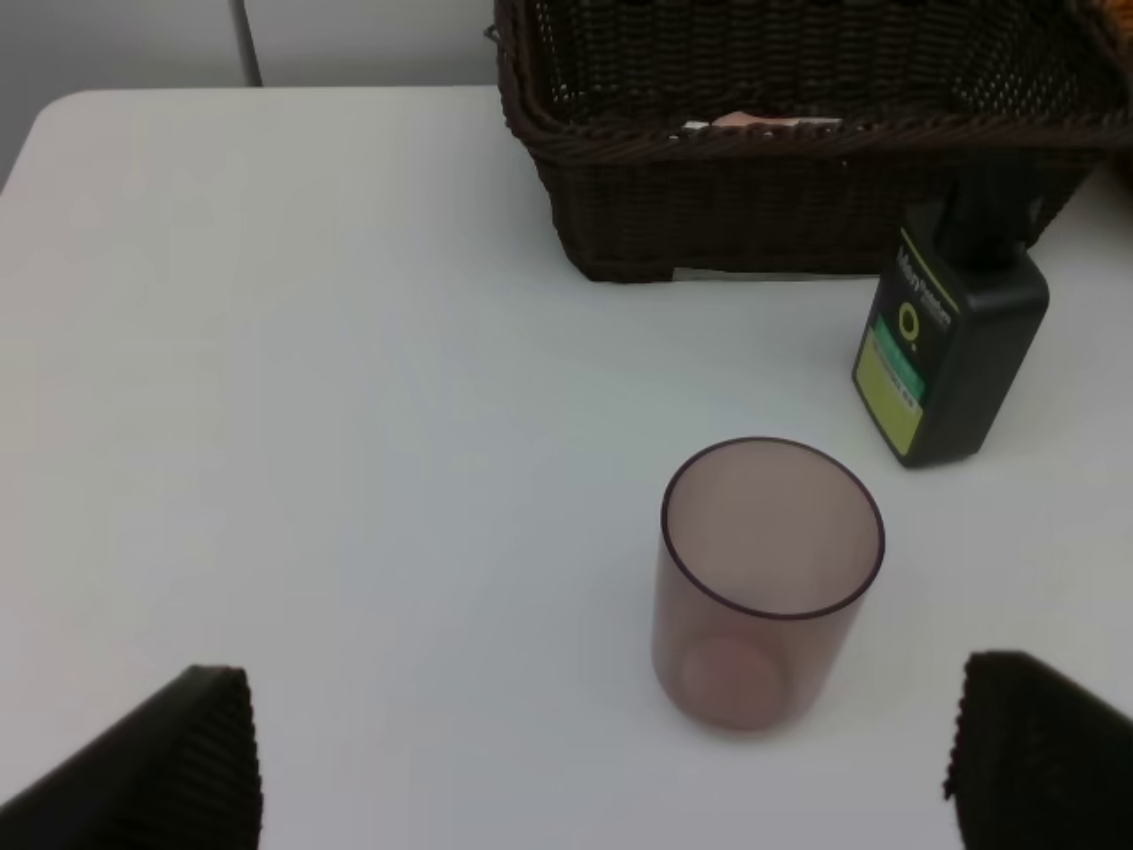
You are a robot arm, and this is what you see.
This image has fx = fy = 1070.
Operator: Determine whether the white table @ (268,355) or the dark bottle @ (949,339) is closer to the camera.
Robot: Closer: the dark bottle
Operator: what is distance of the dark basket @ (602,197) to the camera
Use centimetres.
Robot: The dark basket @ (602,197) sits about 48 cm away.
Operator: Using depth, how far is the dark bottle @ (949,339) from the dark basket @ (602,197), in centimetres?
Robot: 16 cm
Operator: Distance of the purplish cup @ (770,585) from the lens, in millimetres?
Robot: That's 396 mm.
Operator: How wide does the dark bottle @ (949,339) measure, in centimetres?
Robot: It's about 7 cm across.
